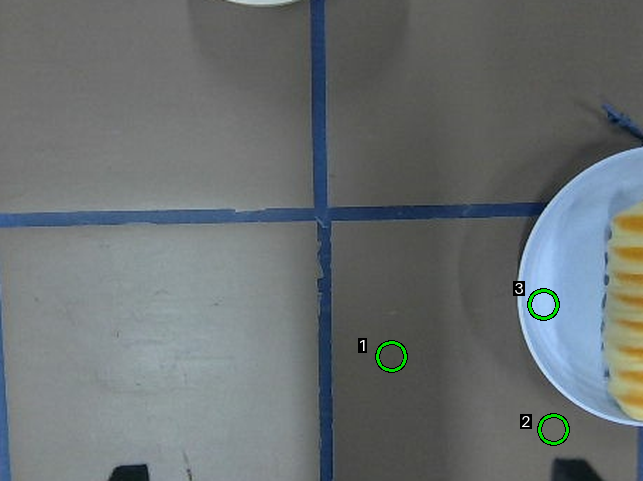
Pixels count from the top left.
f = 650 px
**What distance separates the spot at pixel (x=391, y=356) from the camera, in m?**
Around 0.49 metres

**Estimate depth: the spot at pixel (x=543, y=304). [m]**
Around 0.48 metres

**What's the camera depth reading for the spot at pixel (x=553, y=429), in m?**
Around 0.50 metres

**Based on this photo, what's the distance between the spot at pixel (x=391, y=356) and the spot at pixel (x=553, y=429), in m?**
Around 0.14 metres

